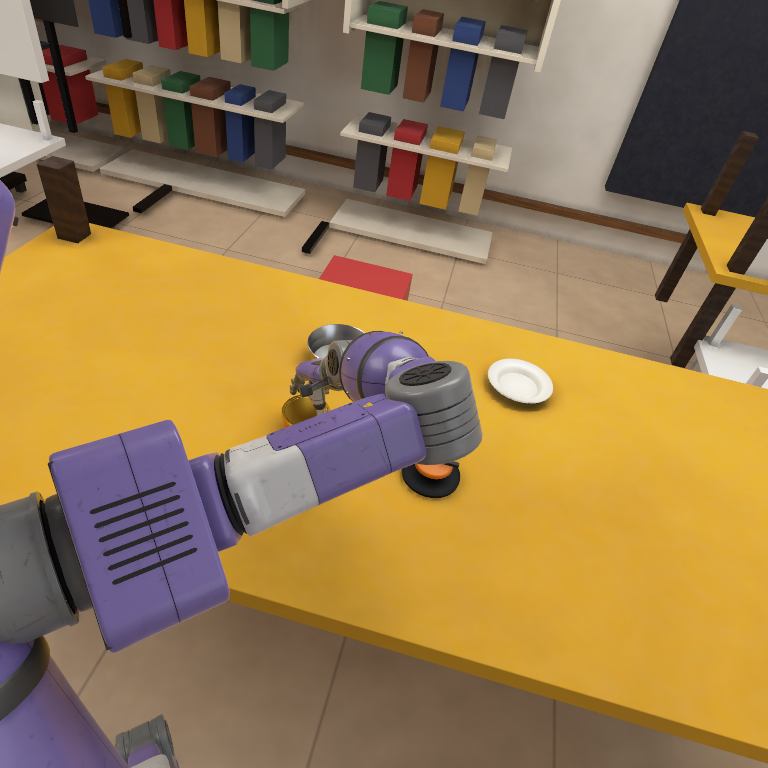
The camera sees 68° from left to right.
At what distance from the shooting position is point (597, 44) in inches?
116.45

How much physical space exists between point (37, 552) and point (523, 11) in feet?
10.354

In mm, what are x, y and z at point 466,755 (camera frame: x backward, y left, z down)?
(-1423, -208, 938)

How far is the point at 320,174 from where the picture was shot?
3.765 m

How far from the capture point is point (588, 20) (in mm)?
2902

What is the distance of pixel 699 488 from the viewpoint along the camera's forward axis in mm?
1133

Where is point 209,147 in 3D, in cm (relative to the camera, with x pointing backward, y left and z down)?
(-326.4, 101.0, -136.9)

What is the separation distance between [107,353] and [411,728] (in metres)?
1.185

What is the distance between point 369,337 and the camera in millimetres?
764

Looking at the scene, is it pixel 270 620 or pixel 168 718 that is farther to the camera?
pixel 270 620

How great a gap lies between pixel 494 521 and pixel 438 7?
279.0 centimetres

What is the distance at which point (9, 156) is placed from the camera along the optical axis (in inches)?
96.25

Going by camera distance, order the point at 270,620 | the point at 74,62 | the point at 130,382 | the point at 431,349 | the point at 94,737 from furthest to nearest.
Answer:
the point at 74,62
the point at 270,620
the point at 431,349
the point at 130,382
the point at 94,737

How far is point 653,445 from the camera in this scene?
1208 millimetres

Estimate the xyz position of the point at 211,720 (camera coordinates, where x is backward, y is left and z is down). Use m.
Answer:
(-1.406, 0.430, 0.840)

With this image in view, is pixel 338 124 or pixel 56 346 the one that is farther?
pixel 338 124

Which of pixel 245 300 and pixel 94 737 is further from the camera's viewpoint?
pixel 245 300

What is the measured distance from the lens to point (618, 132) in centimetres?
319.6

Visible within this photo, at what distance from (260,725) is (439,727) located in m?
0.457

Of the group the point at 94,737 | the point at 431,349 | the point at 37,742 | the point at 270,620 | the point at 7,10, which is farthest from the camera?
the point at 7,10

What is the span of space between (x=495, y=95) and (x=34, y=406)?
2.540 metres

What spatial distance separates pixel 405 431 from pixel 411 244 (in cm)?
286.1

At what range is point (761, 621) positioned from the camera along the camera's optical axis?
0.930 metres
